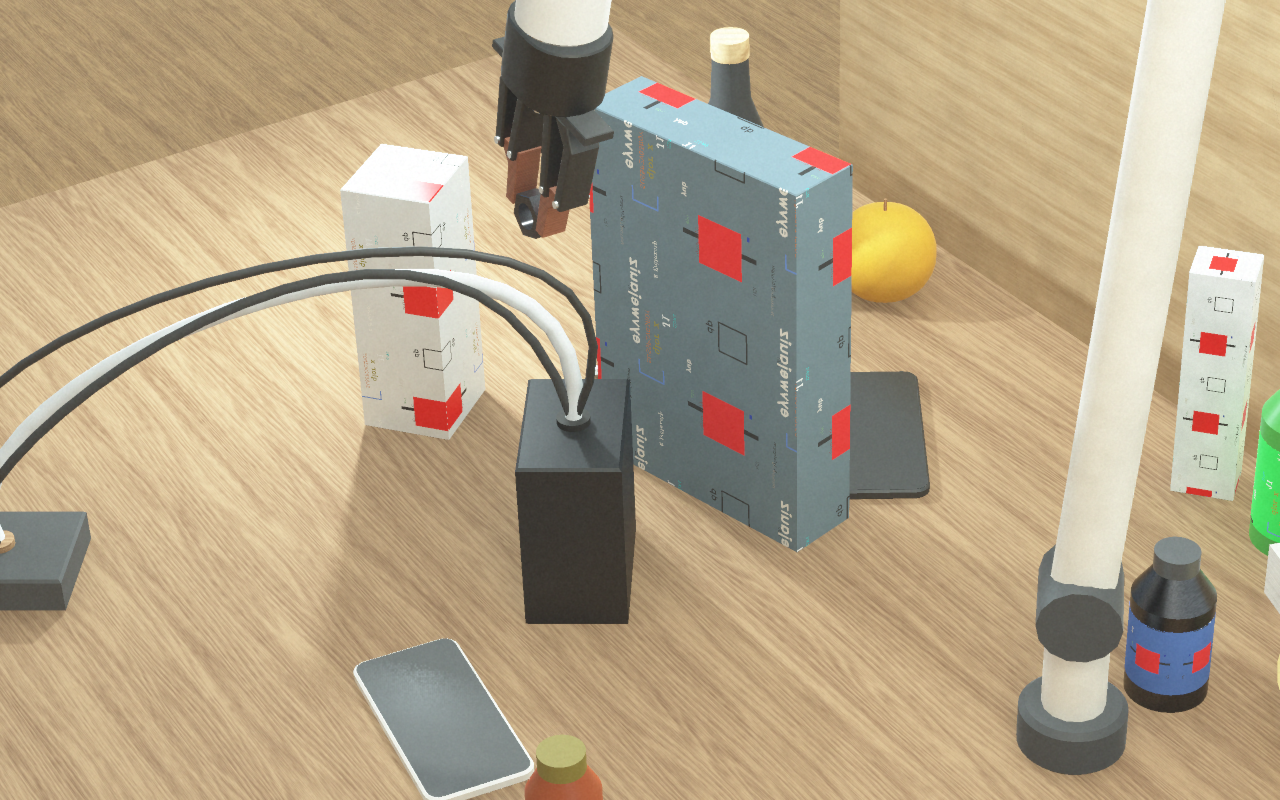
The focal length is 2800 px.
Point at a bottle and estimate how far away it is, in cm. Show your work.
Location: (1170, 630)
Edge pixels: (1163, 712), (1179, 537)
Span in pixels = √((1179 − 1163)² + (712 − 537)²) = 176 px
Physical span ≈ 12.0 cm
Distance from the camera = focal length × physical span ÷ span in pixels = 2800 × 12.0 ÷ 176 = 190.9 cm
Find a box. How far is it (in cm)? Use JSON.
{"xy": [410, 324], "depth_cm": 207.9}
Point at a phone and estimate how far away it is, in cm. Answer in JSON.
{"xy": [443, 722], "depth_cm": 183.9}
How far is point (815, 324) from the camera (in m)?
1.904
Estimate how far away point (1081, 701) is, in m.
1.768
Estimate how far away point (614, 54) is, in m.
2.662
